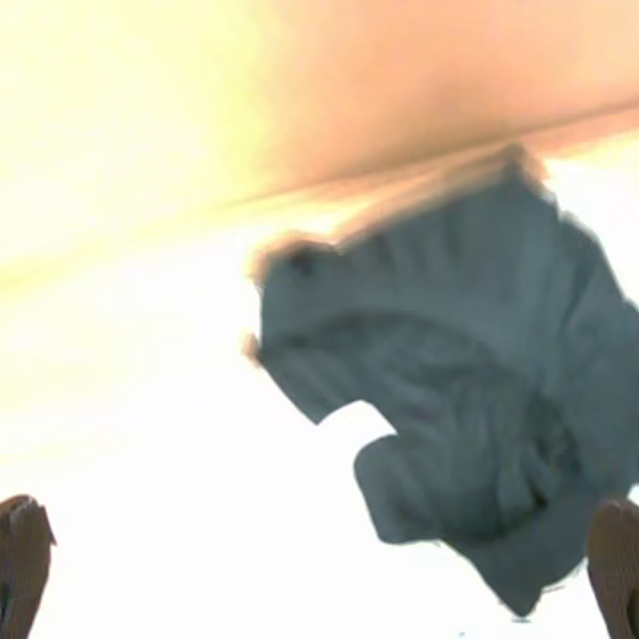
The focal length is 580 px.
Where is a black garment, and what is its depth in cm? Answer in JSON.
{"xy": [458, 320], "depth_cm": 28.6}
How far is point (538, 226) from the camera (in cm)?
28.5
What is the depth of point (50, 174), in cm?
38.5
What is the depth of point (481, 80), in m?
0.372
